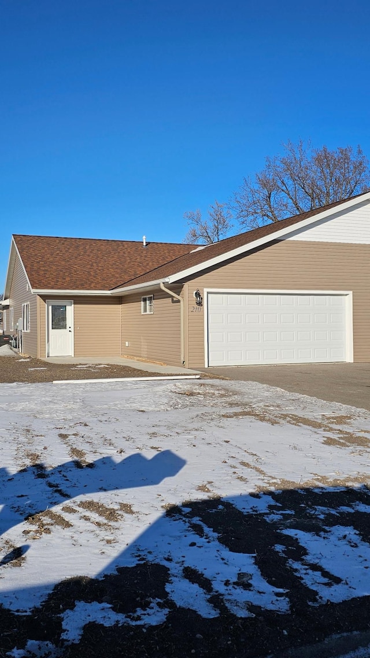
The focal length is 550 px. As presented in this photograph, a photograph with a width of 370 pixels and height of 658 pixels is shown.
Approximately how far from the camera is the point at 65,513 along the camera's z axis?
4277 millimetres

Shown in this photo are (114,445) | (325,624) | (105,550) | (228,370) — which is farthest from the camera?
(228,370)

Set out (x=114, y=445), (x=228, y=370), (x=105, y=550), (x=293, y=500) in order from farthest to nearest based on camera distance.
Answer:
(x=228, y=370) > (x=114, y=445) > (x=293, y=500) > (x=105, y=550)

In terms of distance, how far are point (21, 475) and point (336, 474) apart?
3.01 m

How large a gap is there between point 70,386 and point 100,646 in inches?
350

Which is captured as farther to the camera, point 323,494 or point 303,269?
point 303,269

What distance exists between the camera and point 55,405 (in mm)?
8867

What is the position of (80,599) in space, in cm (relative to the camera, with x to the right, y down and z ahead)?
(-57, 148, 301)

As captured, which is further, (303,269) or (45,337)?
(45,337)

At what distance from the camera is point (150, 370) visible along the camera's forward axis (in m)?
15.1

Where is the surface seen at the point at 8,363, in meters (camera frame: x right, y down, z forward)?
(-5.77, 1.12, 17.92)

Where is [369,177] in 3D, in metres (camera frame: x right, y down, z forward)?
(12.46, -10.18, 36.91)

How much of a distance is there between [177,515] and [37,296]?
16.3 m

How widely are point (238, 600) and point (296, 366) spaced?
13111 millimetres

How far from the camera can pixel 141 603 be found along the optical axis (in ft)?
9.81

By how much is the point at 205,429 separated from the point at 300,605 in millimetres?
4300

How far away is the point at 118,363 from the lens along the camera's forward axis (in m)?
17.7

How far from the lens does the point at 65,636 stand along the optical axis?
2.69 meters

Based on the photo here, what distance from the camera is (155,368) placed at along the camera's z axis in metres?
15.6

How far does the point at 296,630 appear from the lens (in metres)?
2.81

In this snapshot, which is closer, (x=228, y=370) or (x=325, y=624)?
(x=325, y=624)

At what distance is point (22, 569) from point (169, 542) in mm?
983

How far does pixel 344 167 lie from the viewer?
36.8 metres
